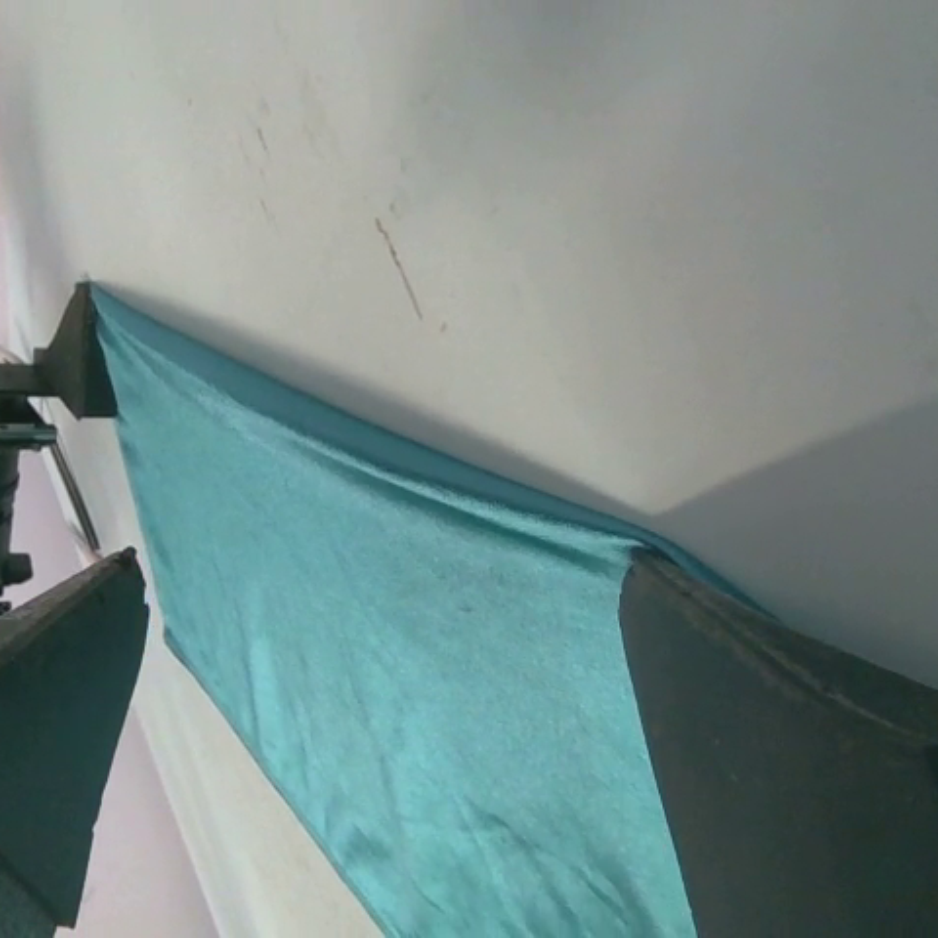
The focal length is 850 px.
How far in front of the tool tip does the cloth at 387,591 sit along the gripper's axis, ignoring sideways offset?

Around 4.7cm forward.

